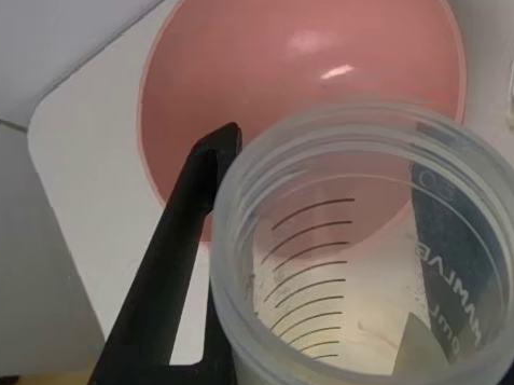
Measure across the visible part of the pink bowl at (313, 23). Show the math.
Real span ≈ 14.5 cm
Edges: (140, 90), (448, 6)
Span in the image = √((448 - 140)² + (90 - 6)²) = 319 px
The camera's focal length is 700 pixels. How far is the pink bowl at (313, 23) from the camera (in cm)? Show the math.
Distance from the camera = focal length · real span / span in the image = 700 · 14.5 / 319 = 31.8 cm
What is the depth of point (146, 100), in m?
0.327
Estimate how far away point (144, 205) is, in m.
0.408
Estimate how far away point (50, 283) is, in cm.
70.3
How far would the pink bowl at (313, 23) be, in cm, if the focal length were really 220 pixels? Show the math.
Distance from the camera = focal length · real span / span in the image = 220 · 14.5 / 319 = 10.0 cm
